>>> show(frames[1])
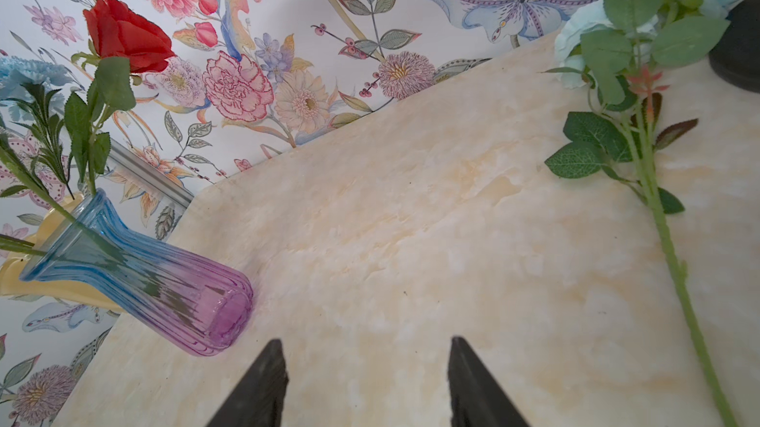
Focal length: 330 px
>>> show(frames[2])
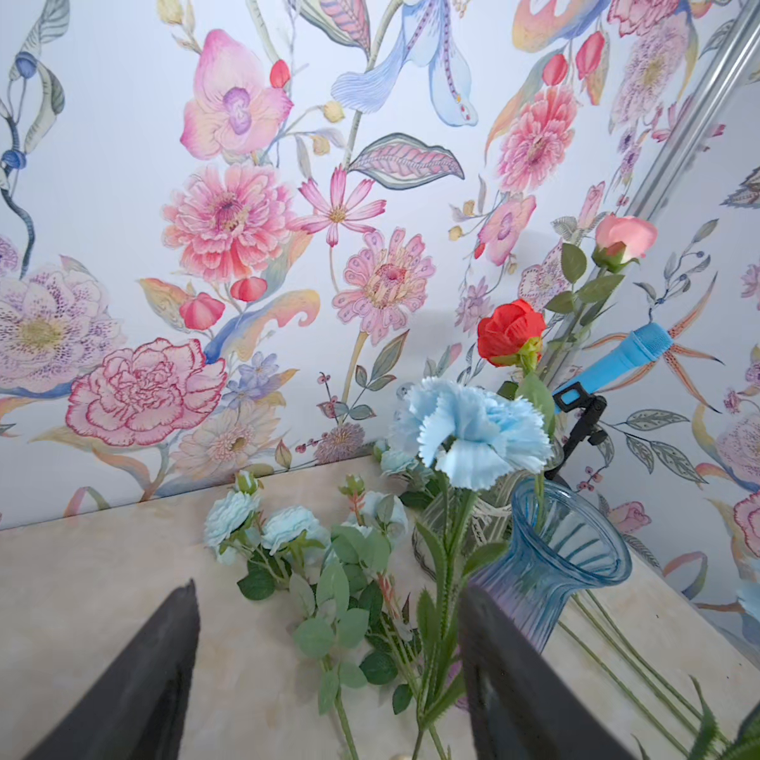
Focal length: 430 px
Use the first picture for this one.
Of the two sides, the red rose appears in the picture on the left.
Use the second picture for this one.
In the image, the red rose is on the right.
